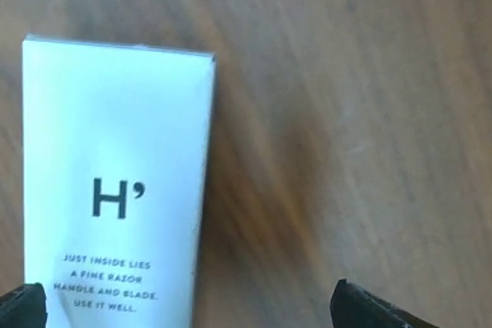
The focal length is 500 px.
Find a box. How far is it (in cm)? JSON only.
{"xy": [115, 116], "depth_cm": 14.7}
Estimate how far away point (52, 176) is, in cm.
15.2
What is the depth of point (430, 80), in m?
0.173
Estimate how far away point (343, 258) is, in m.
0.194
